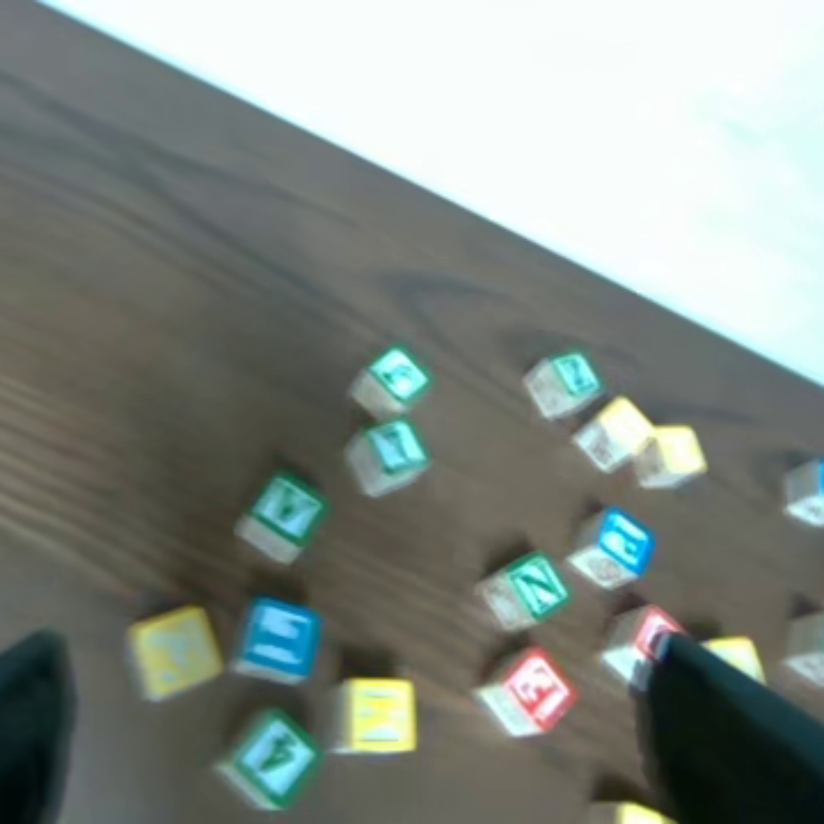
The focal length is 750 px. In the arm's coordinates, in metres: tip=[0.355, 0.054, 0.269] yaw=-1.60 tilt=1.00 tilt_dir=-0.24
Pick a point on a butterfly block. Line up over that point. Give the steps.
Butterfly block: pixel (529, 696)
Going straight down, the gripper lands at: (142, 781)
Error right in the image ≈ 0.176 m
Error up in the image ≈ 0.040 m
Image right, in the arm's axes = (cos(yaw), sin(yaw)) = (cos(-1.60), sin(-1.60)) = (-0.029, -1.000)
Image up, in the arm's axes = (-sin(yaw), cos(yaw)) = (1.000, -0.029)
Move = error right × image right + error up × image up = 0.176 × (-0.029, -1.000) + 0.040 × (1.000, -0.029) = (0.035, -0.177) m
New position = tip + move = (0.355, 0.054) + (0.035, -0.177) = (0.390, -0.123) m
Distance to move = √(0.035² + (-0.177)²) = 0.180 m
Lined up already (within 0.02 m)? 0.180 ≥ 0.02, so no
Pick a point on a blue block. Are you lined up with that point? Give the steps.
Blue block: pixel (284, 628)
Going straight down, the gripper lands at: (142, 781)
Error right in the image ≈ 0.052 m
Error up in the image ≈ 0.064 m
Image right, in the arm's axes = (cos(yaw), sin(yaw)) = (cos(-1.60), sin(-1.60)) = (-0.029, -1.000)
Image up, in the arm's axes = (-sin(yaw), cos(yaw)) = (1.000, -0.029)
Move = error right × image right + error up × image up = 0.052 × (-0.029, -1.000) + 0.064 × (1.000, -0.029) = (0.062, -0.054) m
New position = tip + move = (0.355, 0.054) + (0.062, -0.054) = (0.417, 0.000) m
Distance to move = √(0.062² + (-0.054)²) = 0.082 m
Lined up (within 0.02 m)? 0.082 ≥ 0.02, so no
